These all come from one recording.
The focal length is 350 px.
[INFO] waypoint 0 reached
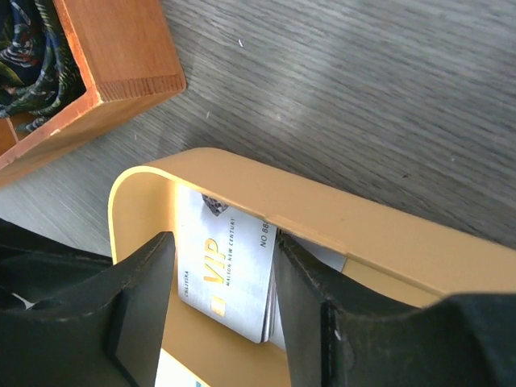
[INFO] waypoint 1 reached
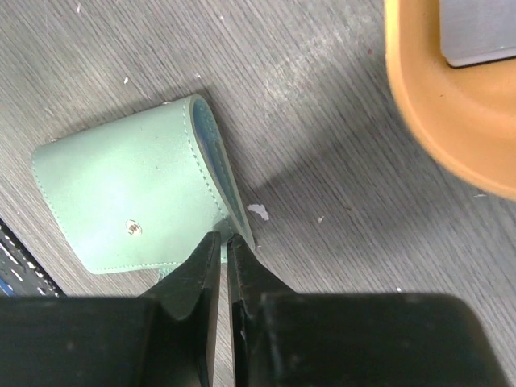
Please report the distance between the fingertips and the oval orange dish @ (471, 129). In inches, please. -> The gap between the jaw tips and the oval orange dish @ (471, 129) is about 3.8 in.
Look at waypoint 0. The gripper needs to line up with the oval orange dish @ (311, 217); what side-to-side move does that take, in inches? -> The lateral move that lines the hand up with the oval orange dish @ (311, 217) is 1.2 in to the right.
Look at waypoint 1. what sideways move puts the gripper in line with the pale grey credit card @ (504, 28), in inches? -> Taken left-right from the claw, the pale grey credit card @ (504, 28) is located 2.9 in to the right.
